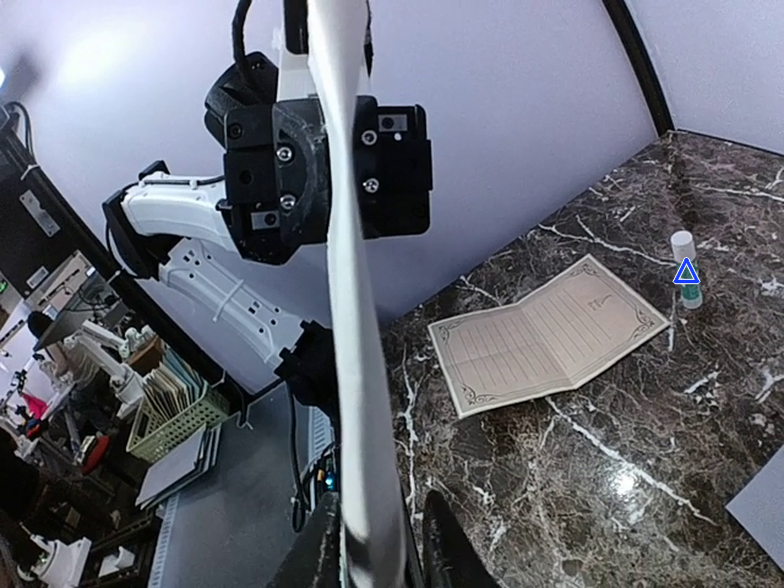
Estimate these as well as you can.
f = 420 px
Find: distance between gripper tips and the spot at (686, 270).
0.398 m

